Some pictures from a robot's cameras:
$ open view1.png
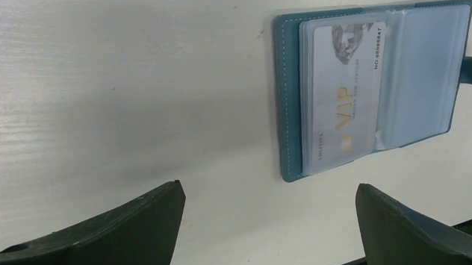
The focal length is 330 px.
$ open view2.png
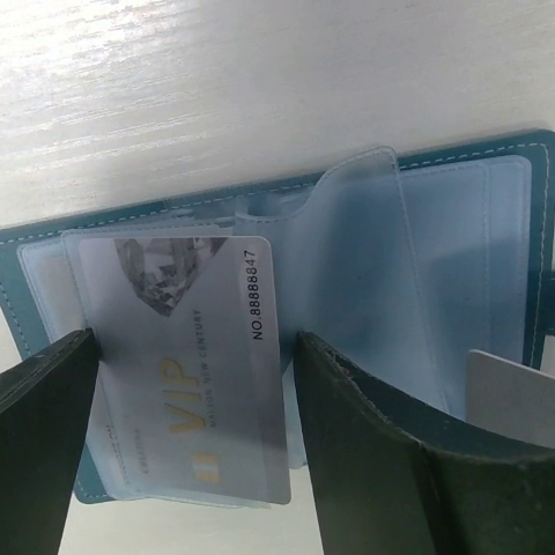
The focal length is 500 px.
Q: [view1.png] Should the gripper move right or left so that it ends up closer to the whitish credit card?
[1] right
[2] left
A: [1]
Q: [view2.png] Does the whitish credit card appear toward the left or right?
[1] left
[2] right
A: [1]
